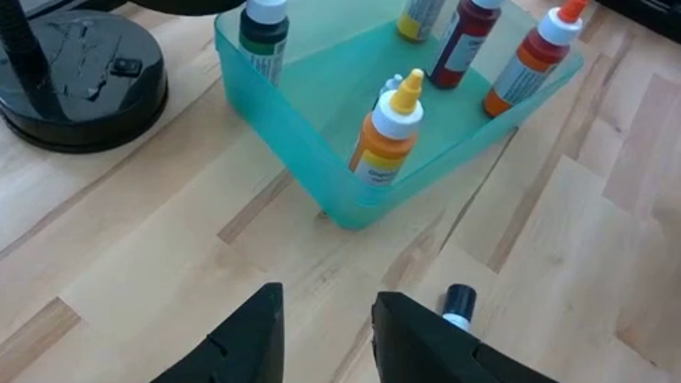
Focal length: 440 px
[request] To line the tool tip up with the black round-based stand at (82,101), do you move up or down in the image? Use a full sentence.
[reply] In my own camera frame, to point at the black round-based stand at (82,101) I have to go up.
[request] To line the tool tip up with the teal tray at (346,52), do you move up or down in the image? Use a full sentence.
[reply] In my own camera frame, to point at the teal tray I have to go up.
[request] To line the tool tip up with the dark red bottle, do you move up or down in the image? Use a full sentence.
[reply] In my own camera frame, to point at the dark red bottle I have to go up.
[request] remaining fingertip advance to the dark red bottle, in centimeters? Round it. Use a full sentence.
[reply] The forward distance from the fingertips along the tool axis to the dark red bottle is 29 cm.
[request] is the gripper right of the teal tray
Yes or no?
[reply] No.
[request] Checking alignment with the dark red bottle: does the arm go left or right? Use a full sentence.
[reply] The side of the gripper that the dark red bottle is on is the right.
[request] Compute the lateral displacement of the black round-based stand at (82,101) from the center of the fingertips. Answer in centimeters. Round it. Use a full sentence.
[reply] Taken left-right from the claw, the black round-based stand at (82,101) is located 16 cm left.
